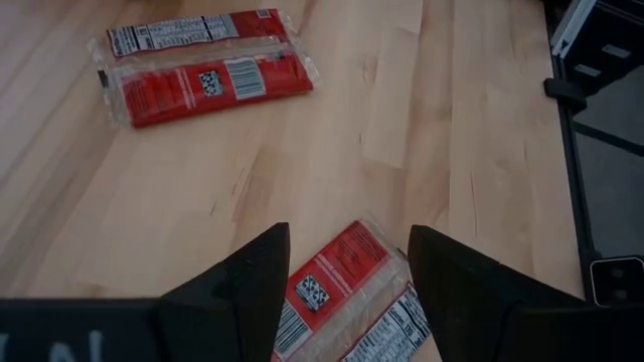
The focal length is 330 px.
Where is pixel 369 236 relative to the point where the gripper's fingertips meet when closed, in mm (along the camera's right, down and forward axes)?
(29, 25, 166)

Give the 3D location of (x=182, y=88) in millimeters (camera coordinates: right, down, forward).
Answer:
(-119, -80, 274)

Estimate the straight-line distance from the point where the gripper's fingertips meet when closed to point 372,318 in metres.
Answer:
0.16

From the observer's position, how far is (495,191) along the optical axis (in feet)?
1.10

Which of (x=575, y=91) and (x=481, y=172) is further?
(x=575, y=91)

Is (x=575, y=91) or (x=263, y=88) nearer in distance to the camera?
(x=263, y=88)

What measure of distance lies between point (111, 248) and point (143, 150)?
0.263ft

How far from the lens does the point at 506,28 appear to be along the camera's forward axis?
1.460 feet

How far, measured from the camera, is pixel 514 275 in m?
0.07

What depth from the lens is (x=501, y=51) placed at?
0.42 m

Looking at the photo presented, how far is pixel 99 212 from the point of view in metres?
0.24

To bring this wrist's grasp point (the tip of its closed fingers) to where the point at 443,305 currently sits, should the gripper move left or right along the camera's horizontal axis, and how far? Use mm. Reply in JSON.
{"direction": "right", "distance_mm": 20}

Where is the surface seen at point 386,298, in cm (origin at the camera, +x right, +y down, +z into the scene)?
(5.0, 9.0, 25.7)

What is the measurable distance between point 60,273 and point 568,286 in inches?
16.92

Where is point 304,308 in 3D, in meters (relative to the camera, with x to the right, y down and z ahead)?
(-0.014, 0.090, 0.237)

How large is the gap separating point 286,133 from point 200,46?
0.11 meters

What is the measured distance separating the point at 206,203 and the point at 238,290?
0.689 feet

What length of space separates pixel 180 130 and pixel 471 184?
0.28 meters

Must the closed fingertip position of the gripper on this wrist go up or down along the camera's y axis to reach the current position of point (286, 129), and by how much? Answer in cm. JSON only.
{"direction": "up", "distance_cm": 7.0}

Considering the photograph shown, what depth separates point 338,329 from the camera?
0.24m

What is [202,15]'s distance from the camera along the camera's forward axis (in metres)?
0.33

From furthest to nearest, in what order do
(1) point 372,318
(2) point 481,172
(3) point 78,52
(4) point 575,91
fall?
(4) point 575,91 > (2) point 481,172 > (3) point 78,52 > (1) point 372,318

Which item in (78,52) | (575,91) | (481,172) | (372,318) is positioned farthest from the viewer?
(575,91)

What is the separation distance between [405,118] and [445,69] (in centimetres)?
9.8

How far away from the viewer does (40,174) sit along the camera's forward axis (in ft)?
0.78

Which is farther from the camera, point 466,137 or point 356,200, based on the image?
point 466,137

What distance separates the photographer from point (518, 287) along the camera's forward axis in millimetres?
64
